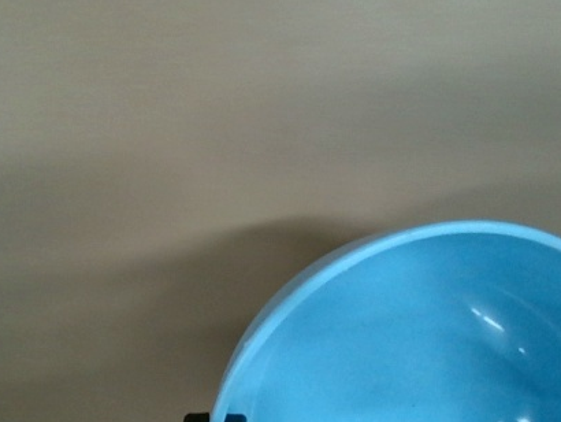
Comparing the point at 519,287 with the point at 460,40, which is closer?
the point at 519,287

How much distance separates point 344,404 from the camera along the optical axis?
6.83 inches

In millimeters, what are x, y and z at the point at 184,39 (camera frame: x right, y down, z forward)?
(-33, -59, 184)

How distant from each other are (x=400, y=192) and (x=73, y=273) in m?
0.128

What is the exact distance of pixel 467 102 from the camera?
0.686 feet

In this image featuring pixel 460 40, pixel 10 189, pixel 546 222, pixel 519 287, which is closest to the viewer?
pixel 519 287

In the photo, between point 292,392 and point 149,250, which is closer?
point 292,392

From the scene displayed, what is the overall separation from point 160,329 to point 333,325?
0.232ft

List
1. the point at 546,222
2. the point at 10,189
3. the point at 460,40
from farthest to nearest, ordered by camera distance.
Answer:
the point at 546,222 → the point at 460,40 → the point at 10,189

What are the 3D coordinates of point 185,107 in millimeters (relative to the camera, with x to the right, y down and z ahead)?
(-34, -36, 188)

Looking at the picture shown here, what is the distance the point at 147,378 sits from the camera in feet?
0.662

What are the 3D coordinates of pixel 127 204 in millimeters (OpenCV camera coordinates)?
(-55, -2, 189)

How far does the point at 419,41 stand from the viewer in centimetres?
20.1

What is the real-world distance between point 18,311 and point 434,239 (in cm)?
14.7

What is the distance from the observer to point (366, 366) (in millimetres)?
173

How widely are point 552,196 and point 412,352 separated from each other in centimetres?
9.9

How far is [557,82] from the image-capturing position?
215mm

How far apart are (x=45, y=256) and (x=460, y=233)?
0.458ft

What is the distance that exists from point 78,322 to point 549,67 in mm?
204

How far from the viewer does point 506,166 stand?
0.713ft

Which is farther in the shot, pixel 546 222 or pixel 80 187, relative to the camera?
pixel 546 222

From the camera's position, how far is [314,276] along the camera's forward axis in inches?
5.25

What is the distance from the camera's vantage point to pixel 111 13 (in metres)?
0.178
